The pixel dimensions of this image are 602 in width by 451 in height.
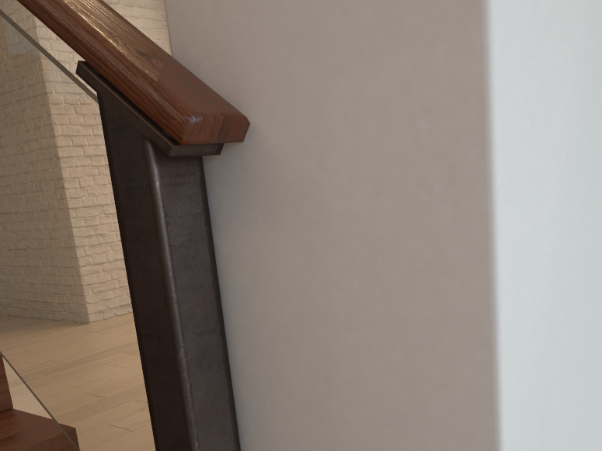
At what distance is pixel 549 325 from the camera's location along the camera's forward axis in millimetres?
816

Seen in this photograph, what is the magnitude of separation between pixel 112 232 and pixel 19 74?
295mm

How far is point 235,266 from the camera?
3.06ft

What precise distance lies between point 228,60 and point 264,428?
1.62 ft

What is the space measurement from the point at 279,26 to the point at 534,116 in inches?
12.0

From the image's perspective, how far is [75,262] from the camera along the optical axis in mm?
1071

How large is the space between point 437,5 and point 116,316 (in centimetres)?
62

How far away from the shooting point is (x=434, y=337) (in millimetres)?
749

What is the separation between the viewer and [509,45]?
713mm

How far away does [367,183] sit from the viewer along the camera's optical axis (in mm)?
784

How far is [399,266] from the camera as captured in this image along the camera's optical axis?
769 mm

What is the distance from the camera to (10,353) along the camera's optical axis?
126 cm

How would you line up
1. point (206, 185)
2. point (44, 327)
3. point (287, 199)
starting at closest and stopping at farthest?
point (287, 199)
point (206, 185)
point (44, 327)

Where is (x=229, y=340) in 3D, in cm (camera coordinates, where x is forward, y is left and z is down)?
(96, 10, 16)

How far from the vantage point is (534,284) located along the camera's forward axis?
2.54 feet

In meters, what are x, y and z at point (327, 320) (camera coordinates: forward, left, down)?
(0.84, -0.03, 0.12)

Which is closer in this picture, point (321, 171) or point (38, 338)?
point (321, 171)

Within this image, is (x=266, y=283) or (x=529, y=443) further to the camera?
(x=266, y=283)

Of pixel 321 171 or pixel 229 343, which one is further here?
pixel 229 343

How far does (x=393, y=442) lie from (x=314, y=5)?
511 mm

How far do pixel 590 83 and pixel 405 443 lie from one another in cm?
52

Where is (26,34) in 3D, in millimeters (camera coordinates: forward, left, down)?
(1075, 411, -280)

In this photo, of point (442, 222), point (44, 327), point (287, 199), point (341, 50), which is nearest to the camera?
point (442, 222)
